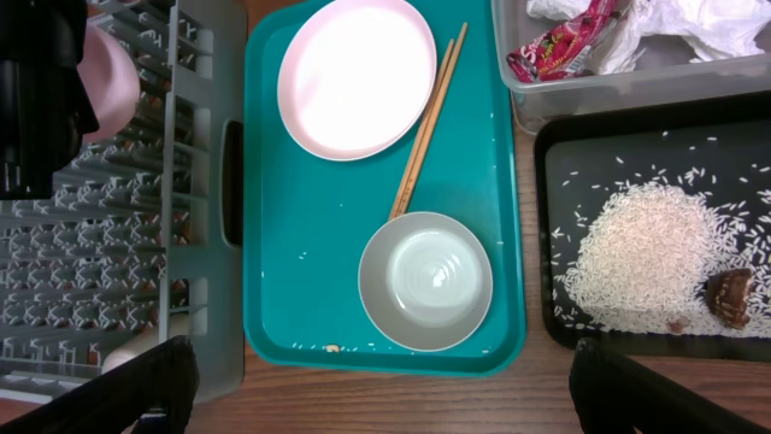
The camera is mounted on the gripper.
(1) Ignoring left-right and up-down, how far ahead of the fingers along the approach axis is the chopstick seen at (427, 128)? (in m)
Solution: 0.327 metres more.
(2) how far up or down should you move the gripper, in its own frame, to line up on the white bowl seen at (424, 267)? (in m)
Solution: You'd move 0.134 metres down.
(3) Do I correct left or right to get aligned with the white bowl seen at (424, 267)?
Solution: I'd say right.
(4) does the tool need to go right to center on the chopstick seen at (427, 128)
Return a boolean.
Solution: True
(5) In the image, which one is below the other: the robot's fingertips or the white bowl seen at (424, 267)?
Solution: In the image, the robot's fingertips are below the white bowl seen at (424, 267).
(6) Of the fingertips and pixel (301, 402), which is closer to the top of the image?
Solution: The fingertips are nearer the top of the image than pixel (301, 402).
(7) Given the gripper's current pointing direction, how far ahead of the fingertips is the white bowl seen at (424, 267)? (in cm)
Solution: Around 25.5 centimetres forward.
